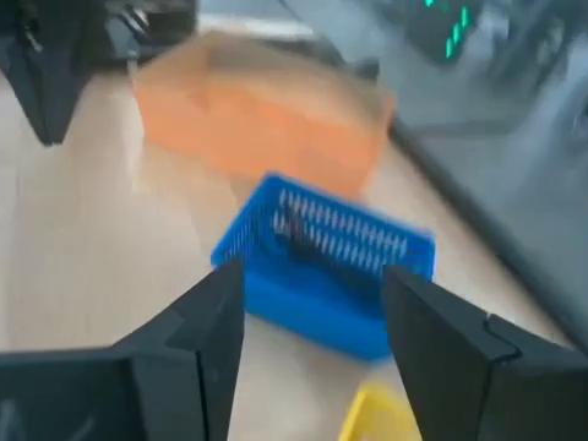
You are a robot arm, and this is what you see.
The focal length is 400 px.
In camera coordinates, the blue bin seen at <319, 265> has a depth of 35.9 centimetres.
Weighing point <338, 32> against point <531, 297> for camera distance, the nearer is point <531, 297>.
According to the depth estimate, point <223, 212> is 37.8 centimetres from the camera.
